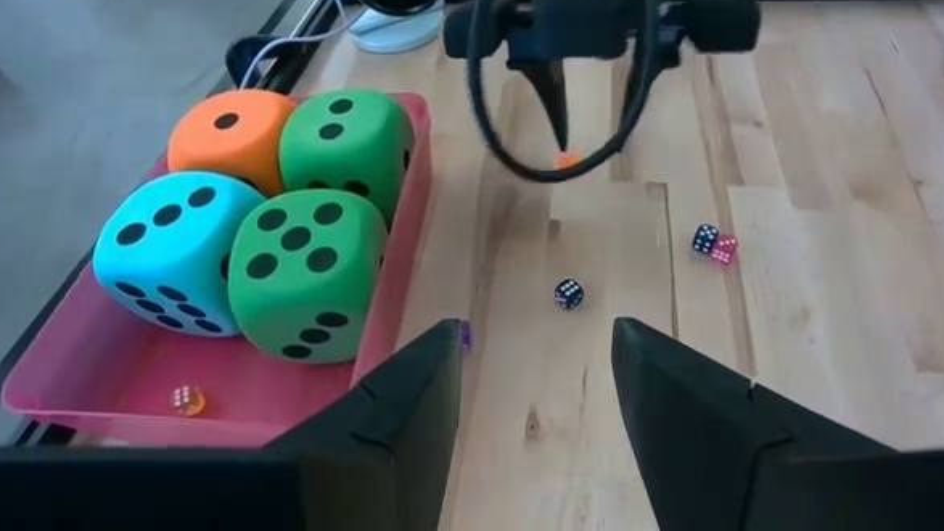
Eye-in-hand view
What's the horizontal offset of the pink tray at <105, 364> from the tool tip in this view?
A. 10.1 in to the right
B. 10.1 in to the left
B. 10.1 in to the left
the depth at the pink tray?
A. 23.8 in
B. 7.0 in
C. 12.9 in
C. 12.9 in
how far do the fingers have to go forward to get to the blue die at <172, 226>
A. 4.0 in
B. 2.1 in
C. 1.1 in
D. 7.5 in
D. 7.5 in
To aim the TCP right at the pink tray, is that up or down in the image?
A. up
B. down
B. down
